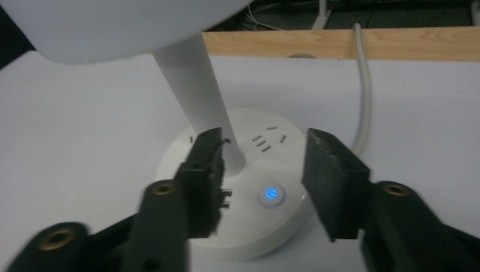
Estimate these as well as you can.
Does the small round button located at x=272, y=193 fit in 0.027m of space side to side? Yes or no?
yes

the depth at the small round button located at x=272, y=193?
Roughly 0.152m.

